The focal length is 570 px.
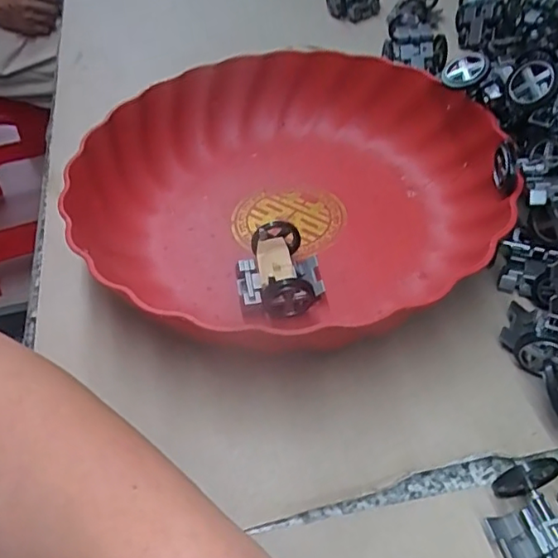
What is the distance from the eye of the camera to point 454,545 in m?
0.226

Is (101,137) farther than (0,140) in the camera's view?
No

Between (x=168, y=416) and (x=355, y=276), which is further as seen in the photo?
(x=355, y=276)

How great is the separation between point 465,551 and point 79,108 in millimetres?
560

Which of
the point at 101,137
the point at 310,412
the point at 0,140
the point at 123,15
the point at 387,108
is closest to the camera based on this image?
the point at 310,412

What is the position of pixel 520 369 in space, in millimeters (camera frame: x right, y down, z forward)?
(117, 44, 278)

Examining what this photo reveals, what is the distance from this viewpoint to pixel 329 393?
0.274m

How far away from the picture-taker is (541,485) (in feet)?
0.771

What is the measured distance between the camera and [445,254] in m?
0.320

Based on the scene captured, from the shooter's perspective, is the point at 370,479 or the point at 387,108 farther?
the point at 387,108

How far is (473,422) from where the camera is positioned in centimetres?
26.1

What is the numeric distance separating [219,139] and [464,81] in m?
0.169

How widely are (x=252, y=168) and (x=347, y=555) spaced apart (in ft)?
0.855

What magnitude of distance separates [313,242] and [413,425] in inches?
5.04

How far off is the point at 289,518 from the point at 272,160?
0.253m

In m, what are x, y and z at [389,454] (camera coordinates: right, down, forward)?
(0.048, 0.077, 0.252)

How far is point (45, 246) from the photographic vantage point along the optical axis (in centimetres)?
36.3

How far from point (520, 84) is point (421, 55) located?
164 mm

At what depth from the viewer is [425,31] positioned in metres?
0.471

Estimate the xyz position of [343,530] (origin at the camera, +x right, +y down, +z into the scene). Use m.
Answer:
(0.026, 0.102, 0.234)

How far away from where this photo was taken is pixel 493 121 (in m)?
0.340

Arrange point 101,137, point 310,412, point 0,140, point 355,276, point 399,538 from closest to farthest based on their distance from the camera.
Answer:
point 399,538 < point 310,412 < point 355,276 < point 101,137 < point 0,140

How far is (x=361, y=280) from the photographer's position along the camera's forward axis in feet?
1.044
